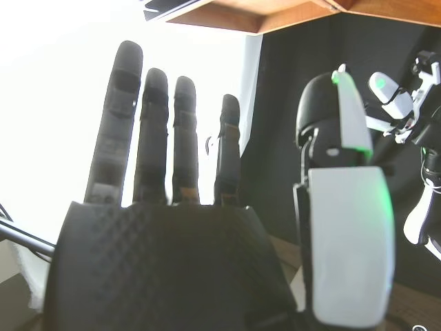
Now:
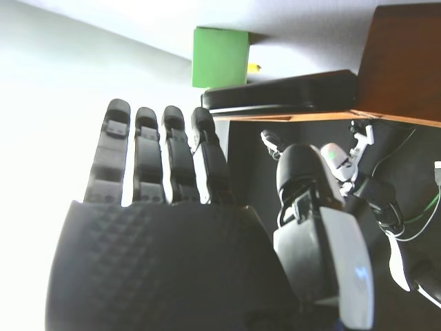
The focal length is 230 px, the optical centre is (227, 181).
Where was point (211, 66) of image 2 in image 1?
out of view
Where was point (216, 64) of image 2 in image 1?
out of view
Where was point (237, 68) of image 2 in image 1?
out of view
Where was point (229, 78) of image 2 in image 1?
out of view
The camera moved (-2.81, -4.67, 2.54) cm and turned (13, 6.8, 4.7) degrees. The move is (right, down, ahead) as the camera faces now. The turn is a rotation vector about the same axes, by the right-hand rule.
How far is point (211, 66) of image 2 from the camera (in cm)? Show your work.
In image 1: out of view, so can't triangulate
Estimated depth ≈ 26.7 cm
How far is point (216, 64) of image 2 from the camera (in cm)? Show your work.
In image 1: out of view, so can't triangulate
Estimated depth ≈ 26.7 cm
